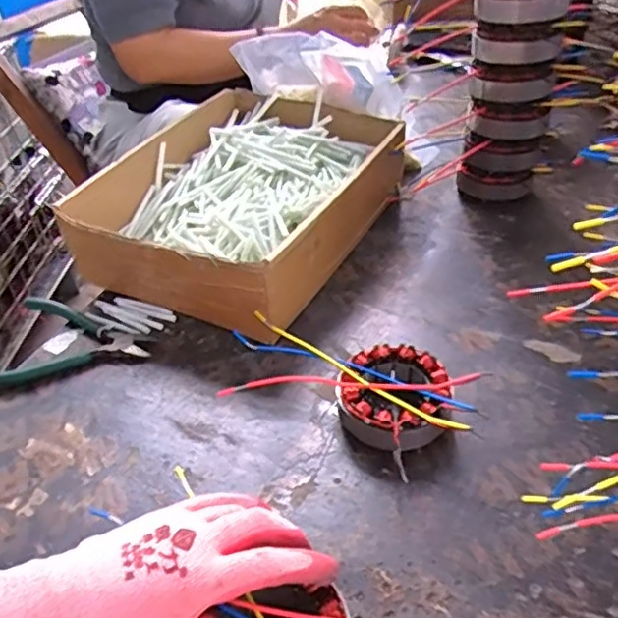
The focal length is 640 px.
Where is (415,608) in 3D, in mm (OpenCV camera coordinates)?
(65, 184, 392)

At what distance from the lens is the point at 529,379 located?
0.530m

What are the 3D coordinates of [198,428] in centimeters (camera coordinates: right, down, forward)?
(-8.8, 9.5, 50.7)

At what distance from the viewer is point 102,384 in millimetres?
549

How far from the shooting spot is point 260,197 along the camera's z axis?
0.654 m

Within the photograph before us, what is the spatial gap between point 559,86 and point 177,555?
23.01 inches

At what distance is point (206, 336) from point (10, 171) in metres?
0.908

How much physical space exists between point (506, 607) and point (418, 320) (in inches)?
10.45

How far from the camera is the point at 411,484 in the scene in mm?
456

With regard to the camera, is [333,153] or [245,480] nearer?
[245,480]

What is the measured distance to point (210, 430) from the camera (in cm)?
50.3

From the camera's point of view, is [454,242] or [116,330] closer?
[116,330]

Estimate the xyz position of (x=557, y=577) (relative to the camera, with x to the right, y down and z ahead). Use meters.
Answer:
(0.156, 0.168, 0.399)

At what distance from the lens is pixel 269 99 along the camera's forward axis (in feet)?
2.553

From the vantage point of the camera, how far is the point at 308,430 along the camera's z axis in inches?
19.62

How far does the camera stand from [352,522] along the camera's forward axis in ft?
1.437

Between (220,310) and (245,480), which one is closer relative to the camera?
(245,480)

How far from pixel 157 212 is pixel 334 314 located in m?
0.229

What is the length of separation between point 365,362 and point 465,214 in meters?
0.293

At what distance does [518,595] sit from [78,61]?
1135 mm

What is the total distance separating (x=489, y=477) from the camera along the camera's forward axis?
45.9 cm

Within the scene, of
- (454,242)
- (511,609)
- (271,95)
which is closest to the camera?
(511,609)

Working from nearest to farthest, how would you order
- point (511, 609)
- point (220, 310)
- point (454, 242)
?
1. point (511, 609)
2. point (220, 310)
3. point (454, 242)
